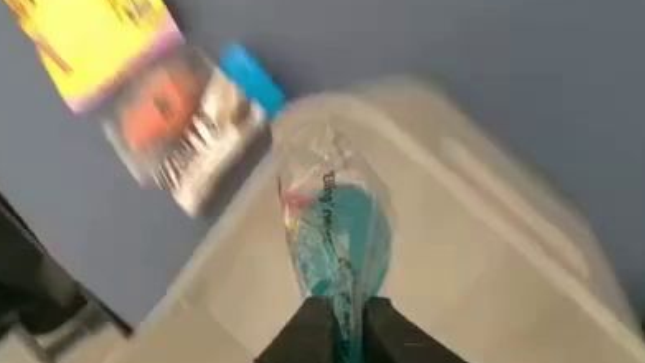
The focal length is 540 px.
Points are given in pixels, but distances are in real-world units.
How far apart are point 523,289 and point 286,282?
0.111 m

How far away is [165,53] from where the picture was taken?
0.772ft

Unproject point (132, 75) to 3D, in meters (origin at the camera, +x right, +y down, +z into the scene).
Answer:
(-0.087, -0.048, 0.246)

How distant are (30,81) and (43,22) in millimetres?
45

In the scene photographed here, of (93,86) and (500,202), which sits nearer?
(500,202)

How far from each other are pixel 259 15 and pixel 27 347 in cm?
46.6

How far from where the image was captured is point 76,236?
312 millimetres

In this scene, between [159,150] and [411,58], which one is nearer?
[411,58]

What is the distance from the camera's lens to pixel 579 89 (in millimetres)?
192

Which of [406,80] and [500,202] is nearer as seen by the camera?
[500,202]

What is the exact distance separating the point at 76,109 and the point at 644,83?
0.796ft

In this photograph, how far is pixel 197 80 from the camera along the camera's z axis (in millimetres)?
234

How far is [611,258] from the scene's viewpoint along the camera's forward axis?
209 millimetres

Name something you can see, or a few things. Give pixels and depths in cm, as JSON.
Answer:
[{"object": "white bin", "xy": [464, 322], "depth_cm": 24.0}]

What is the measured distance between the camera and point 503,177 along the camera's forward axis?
175 mm

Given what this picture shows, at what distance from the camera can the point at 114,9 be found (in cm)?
23.4

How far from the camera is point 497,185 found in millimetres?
161

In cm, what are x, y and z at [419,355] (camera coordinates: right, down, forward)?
(1.4, 2.5, 7.6)
